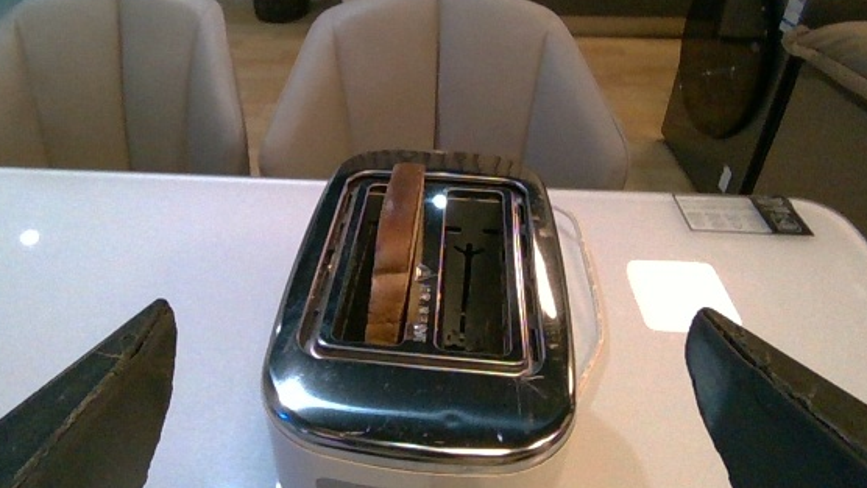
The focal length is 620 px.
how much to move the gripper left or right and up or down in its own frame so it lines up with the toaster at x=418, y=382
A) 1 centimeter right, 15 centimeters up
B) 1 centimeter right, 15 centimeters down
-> B)
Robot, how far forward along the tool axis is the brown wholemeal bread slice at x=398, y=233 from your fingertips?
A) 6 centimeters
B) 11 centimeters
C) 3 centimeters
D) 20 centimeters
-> D)
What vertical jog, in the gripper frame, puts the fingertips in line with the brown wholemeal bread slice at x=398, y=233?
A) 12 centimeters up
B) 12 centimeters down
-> B)
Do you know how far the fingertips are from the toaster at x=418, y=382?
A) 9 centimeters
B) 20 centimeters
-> B)
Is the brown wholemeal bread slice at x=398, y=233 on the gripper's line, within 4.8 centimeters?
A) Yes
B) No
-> B)
